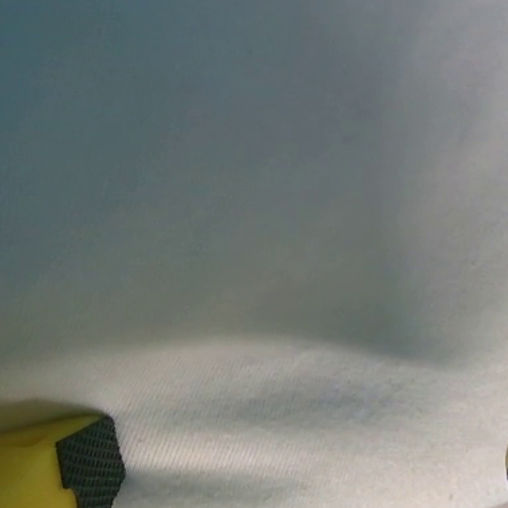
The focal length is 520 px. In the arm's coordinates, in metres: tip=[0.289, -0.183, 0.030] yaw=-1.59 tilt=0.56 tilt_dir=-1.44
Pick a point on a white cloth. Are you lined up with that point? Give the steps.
White cloth: at (311, 203)
Spot straight below the gripper: (254, 380)
Error right in the image ≈ 0.013 m
Error up in the image ≈ 0.036 m
Image right, in the arm's axes = (cos(yaw), sin(yaw)) = (cos(-1.59), sin(-1.59)) = (-0.019, -1.000)
Image up, in the arm's axes = (-sin(yaw), cos(yaw)) = (1.000, -0.019)
Move = error right * image right + error up * image up = 0.013 * (-0.019, -1.000) + 0.036 * (1.000, -0.019) = (0.036, -0.014) m
New position = tip + move = (0.289, -0.183) + (0.036, -0.014) = (0.325, -0.197) m
Distance to move = sqrt(0.036^2 + (-0.014)^2) = 0.039 m
Lined up (within 0.02 m)? 0.039 >= 0.02, so no
